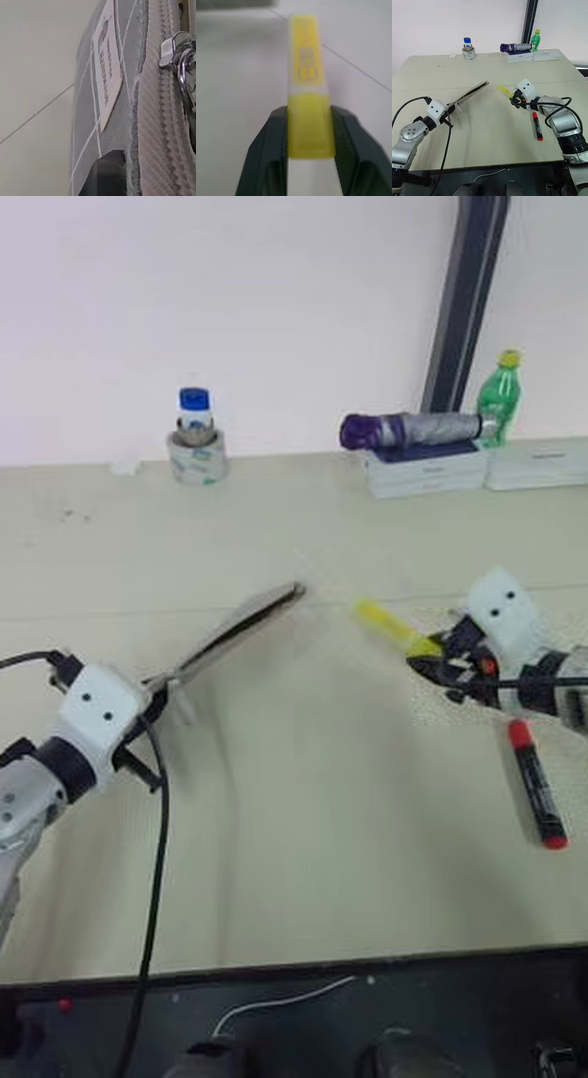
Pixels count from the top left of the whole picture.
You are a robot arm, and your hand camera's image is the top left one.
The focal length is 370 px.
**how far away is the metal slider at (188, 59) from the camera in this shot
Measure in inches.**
Estimated at 3.1 in.

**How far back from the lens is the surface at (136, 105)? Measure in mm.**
78 mm.

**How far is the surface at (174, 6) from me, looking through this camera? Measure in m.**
Roughly 0.095 m.

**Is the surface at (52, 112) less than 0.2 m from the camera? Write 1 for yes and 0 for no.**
0

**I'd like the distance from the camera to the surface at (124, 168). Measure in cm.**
Around 7.4 cm.

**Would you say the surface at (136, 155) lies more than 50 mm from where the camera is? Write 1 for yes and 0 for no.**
1

